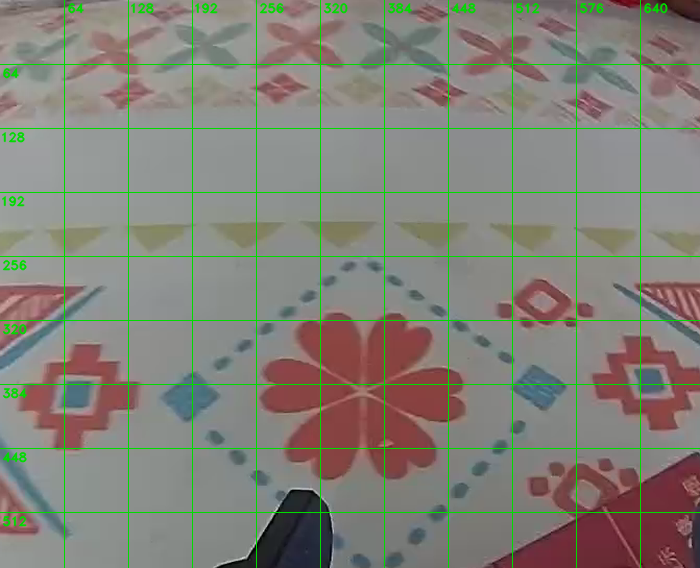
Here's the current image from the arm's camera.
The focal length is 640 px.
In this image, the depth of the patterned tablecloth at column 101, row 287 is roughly 195 mm.
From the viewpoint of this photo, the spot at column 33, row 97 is 264 mm away.
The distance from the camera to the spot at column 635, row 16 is 1974 mm.
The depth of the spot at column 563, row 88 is 272 mm.
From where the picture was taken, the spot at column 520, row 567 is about 118 mm away.
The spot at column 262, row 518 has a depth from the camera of 150 mm.
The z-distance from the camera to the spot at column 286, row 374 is 176 mm.
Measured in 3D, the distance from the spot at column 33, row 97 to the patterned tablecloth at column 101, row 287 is 130 mm.
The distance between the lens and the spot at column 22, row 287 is 195 mm.
